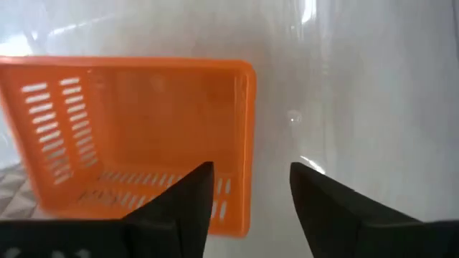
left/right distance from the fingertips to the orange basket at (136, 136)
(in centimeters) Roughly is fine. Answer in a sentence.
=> Seen from the wrist camera, the orange basket at (136, 136) is offset from the fingertips by 10 centimeters left.
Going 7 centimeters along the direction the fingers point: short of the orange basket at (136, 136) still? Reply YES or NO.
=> YES
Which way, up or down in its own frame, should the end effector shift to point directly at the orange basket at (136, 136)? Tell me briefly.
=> It's down in the gripper's frame.
